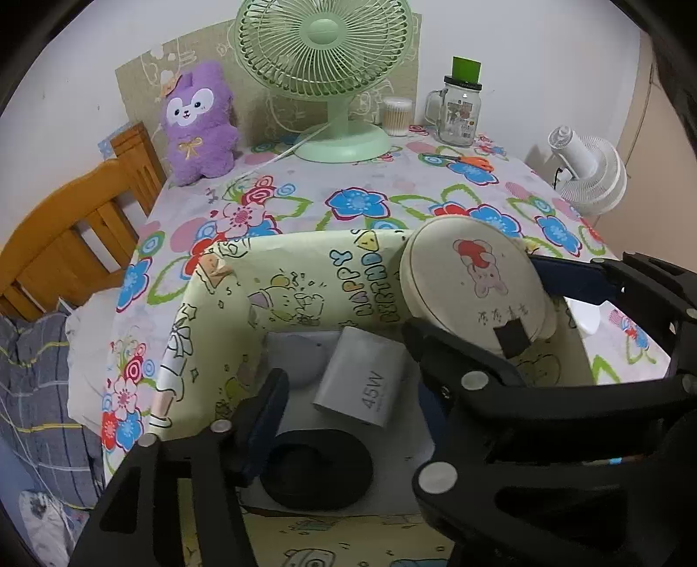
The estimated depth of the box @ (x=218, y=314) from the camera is 5.2in.
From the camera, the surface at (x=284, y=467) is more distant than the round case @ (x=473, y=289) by 1.2in.
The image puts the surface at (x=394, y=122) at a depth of 16.7in.
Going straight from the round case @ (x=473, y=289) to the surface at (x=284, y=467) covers 5.5in.
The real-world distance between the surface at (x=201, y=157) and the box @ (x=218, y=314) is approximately 14.1in.
